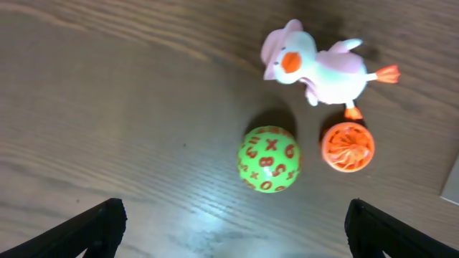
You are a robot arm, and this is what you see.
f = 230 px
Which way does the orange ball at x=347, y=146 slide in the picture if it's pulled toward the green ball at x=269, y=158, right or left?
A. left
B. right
A. left
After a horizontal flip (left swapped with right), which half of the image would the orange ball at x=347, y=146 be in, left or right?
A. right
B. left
B. left
